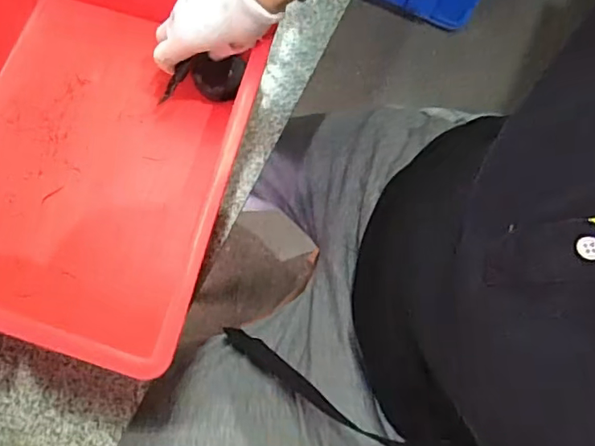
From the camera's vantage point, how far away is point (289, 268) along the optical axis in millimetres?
1257

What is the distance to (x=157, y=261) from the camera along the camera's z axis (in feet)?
1.485

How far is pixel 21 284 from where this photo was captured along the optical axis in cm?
42.4

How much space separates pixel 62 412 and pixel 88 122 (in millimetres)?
256

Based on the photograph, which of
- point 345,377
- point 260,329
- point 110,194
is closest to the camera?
point 110,194

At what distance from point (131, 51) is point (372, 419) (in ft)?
1.341

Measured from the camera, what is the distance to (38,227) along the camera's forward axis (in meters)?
0.441

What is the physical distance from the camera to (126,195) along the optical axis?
18.27 inches

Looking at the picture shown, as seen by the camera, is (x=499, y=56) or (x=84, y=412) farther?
(x=499, y=56)

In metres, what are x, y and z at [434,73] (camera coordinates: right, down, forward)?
(0.358, -0.405, 1.509)

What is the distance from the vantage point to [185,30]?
407 millimetres

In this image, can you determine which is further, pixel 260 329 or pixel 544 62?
pixel 544 62

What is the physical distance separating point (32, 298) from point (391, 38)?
120.5 centimetres

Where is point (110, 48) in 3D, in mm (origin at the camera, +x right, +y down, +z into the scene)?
(-185, -173, 498)

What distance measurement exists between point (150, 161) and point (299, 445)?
290mm

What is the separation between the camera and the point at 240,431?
0.504 meters

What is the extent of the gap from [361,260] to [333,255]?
4.4 centimetres

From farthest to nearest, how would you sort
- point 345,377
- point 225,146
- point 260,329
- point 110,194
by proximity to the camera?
point 260,329, point 345,377, point 110,194, point 225,146

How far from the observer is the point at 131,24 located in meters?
0.509

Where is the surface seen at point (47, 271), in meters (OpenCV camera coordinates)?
(-0.214, 0.043, 0.433)

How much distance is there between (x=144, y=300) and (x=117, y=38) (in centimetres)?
26.3

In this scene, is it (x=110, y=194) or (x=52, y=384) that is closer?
(x=52, y=384)

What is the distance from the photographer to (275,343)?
0.561 meters
